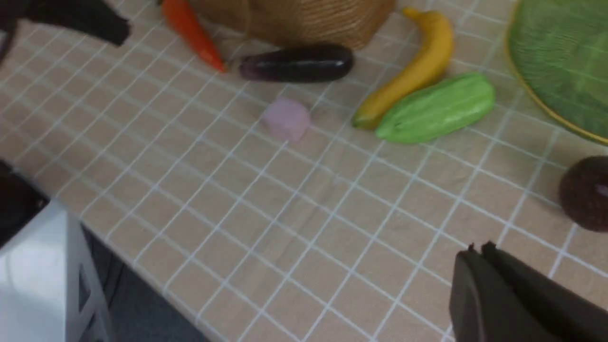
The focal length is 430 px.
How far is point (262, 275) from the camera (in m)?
0.421
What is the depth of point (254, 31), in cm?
56.2
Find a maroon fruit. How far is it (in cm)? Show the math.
Pixel: (587, 192)
Edges: (583, 159), (583, 227)
Size in pixels = 227 - 159 = 68 px
Actual size ~ 5.8 cm
Distance from the camera = focal length * actual size / size in pixels = 430 * 5.8 / 68 = 36.7 cm
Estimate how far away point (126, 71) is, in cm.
59.5
